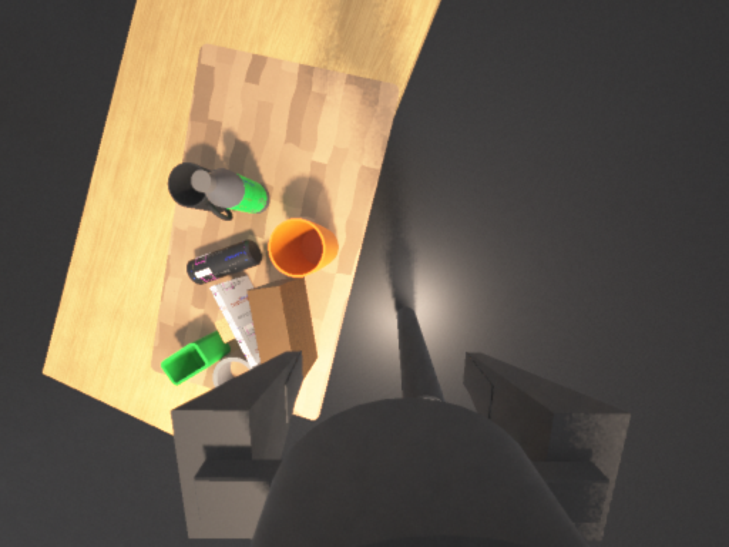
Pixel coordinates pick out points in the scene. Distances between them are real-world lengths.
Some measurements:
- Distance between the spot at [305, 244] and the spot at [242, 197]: 13.9 cm
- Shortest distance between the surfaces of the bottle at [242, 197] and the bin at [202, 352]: 26.0 cm
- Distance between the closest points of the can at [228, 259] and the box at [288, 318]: 4.3 cm
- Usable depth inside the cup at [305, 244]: 12.8 cm
